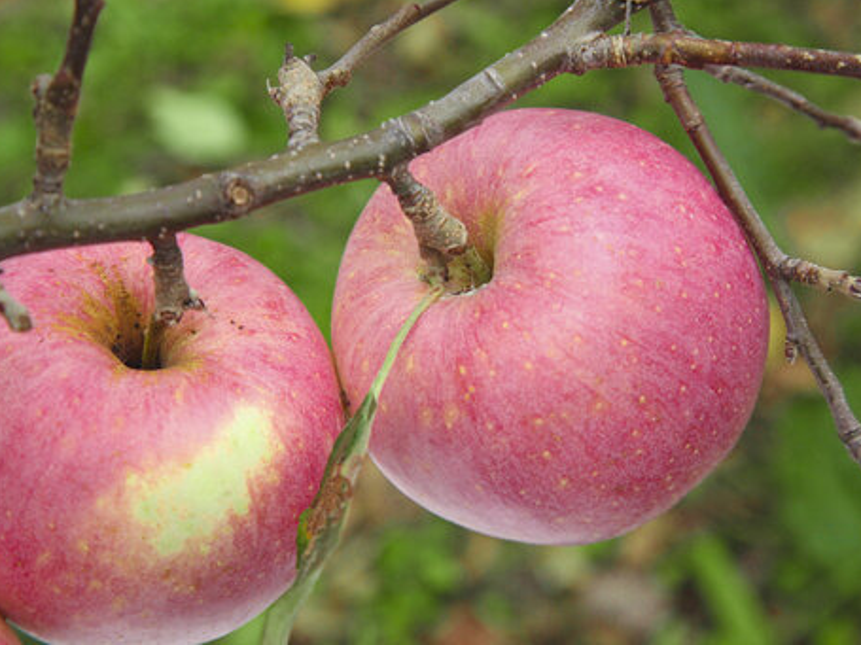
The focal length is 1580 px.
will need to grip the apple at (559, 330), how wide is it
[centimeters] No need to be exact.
roughly 8 cm

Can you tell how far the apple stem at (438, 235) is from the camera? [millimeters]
roughly 284 mm

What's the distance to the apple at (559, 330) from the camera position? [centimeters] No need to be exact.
roughly 27 cm

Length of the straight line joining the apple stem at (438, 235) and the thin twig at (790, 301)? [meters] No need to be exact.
roughly 0.07 m

